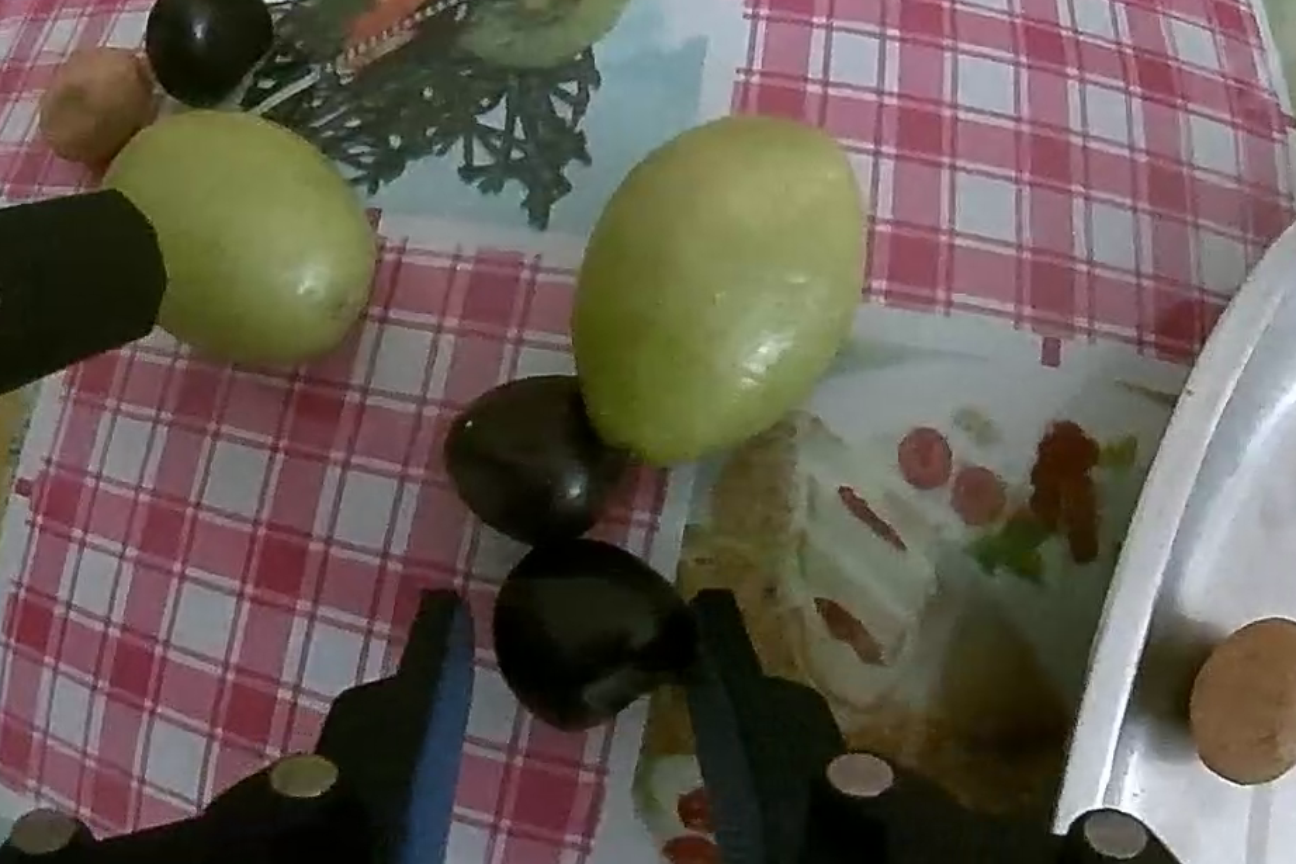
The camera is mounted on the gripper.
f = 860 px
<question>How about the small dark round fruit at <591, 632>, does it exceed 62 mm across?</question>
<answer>No</answer>
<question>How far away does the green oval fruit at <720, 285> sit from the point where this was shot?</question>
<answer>10.8 cm</answer>
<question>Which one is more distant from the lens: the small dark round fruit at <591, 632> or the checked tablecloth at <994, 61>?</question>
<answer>The checked tablecloth</answer>
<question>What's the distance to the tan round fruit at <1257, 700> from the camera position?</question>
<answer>9.5 cm</answer>
